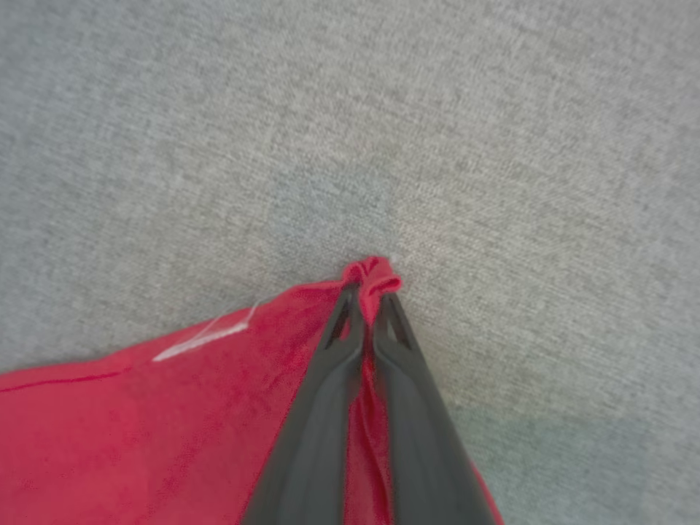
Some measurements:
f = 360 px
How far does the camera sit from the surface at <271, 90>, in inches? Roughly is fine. ~4 inches
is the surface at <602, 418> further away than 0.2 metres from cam no
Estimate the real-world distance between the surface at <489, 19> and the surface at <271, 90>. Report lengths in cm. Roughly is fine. ~6 centimetres
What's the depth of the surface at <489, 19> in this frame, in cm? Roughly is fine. ~9 centimetres
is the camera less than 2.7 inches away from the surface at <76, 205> no
